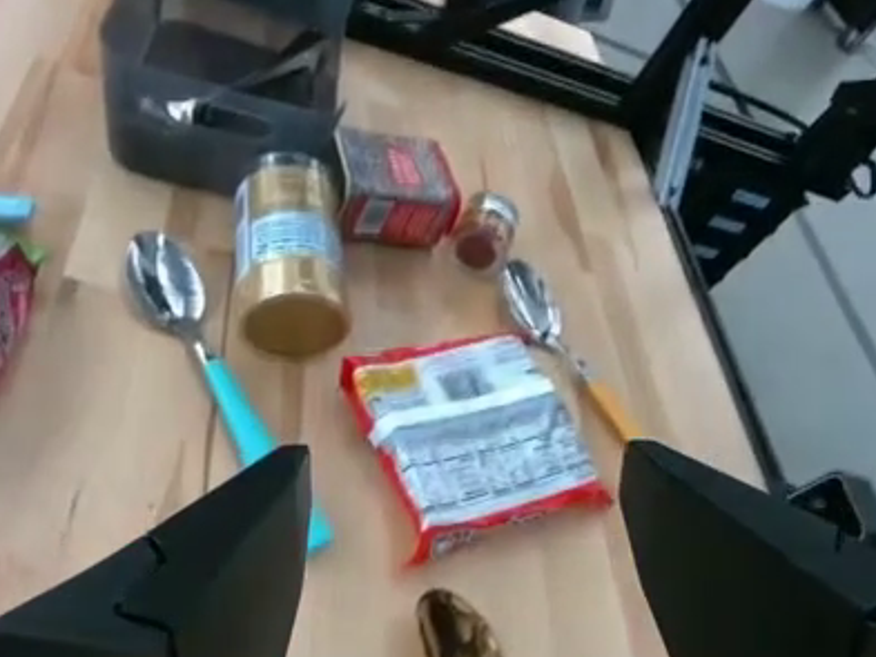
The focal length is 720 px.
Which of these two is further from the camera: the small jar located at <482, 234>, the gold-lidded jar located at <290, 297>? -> The small jar
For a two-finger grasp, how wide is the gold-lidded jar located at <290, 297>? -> About 54 millimeters
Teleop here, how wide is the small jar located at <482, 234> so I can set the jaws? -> About 41 millimeters
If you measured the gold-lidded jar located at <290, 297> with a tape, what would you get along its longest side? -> About 119 millimeters
